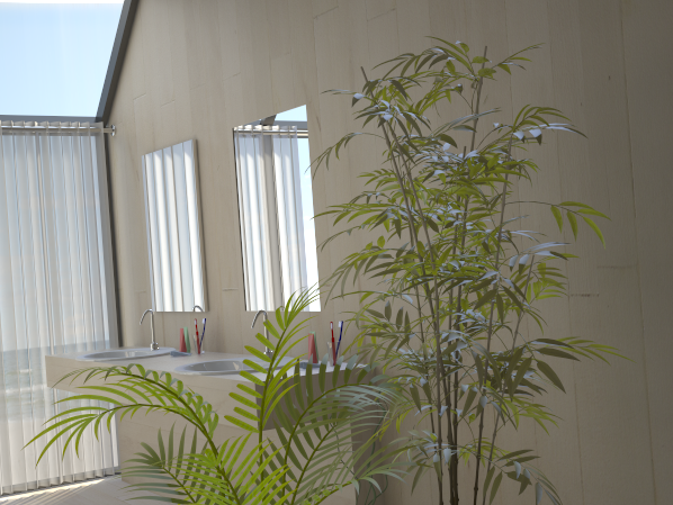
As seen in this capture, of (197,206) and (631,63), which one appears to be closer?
(631,63)

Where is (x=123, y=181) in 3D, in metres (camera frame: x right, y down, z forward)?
(-1.25, -0.42, 5.84)

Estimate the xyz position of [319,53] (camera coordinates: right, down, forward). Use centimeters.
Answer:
(-7, -81, 404)

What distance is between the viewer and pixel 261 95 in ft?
14.6

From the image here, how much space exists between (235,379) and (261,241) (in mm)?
999

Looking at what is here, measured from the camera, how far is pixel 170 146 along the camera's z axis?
17.1 feet

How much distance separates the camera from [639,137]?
2.75 m

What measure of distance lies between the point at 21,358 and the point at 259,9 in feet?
8.11

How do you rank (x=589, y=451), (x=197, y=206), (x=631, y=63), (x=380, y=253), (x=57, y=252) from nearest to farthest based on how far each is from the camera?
(x=380, y=253), (x=631, y=63), (x=589, y=451), (x=197, y=206), (x=57, y=252)

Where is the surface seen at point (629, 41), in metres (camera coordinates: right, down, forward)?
(0.81, -0.58, 2.76)

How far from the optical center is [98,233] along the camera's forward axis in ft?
19.2

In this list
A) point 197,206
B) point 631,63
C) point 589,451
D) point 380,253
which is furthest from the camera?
point 197,206

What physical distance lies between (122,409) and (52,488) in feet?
1.97

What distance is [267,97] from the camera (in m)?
4.41

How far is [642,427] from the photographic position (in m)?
2.80

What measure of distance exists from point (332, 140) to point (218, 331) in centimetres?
137

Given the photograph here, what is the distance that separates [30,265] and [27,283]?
11 cm

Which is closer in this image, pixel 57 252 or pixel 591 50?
pixel 591 50

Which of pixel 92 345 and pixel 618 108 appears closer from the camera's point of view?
pixel 618 108

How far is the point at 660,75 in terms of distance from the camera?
2.69 m

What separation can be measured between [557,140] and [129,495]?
3.38m

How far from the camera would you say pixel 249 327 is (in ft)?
15.3

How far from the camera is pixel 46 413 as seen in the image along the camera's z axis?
565cm
